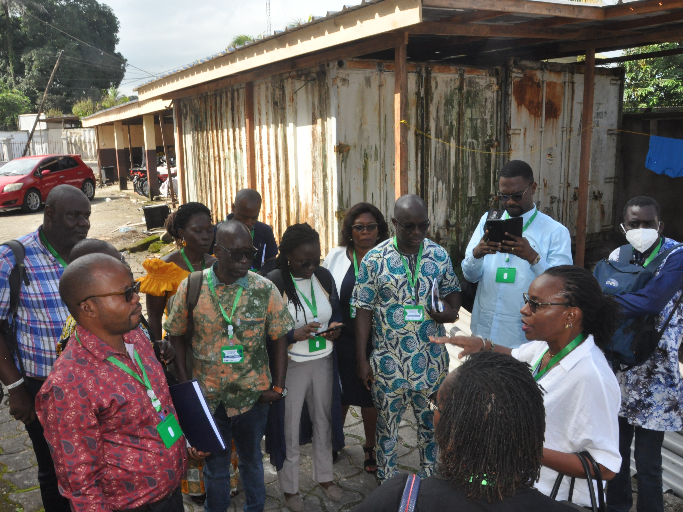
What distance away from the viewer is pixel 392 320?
121 inches

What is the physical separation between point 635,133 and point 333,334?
668 centimetres

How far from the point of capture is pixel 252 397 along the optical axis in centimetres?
281

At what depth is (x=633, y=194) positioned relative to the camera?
8.82 meters

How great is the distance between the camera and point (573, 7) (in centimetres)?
492

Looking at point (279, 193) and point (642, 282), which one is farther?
point (279, 193)

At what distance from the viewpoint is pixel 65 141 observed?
92.5 ft

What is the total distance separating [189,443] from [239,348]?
550 millimetres

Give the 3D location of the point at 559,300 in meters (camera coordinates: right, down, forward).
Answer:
(0.84, 0.17, 2.04)

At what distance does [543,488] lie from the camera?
2004 millimetres

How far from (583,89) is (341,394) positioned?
5891 mm

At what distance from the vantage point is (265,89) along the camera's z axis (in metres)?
7.56

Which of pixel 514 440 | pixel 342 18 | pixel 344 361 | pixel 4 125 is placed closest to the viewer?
pixel 514 440

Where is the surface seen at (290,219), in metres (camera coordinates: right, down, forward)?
(-0.71, -0.52, 7.35)

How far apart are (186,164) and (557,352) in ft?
34.7

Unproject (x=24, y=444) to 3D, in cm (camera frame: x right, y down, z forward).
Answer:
(-247, 147, 408)

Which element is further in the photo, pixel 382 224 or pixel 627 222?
pixel 382 224

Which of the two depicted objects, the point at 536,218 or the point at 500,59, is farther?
the point at 500,59

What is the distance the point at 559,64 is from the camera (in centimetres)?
746

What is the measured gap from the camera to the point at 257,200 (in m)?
4.39

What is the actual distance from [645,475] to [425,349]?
4.41 ft

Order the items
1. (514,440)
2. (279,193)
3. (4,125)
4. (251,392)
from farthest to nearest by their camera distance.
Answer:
(4,125) > (279,193) > (251,392) > (514,440)

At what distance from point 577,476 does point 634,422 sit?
1.26 meters
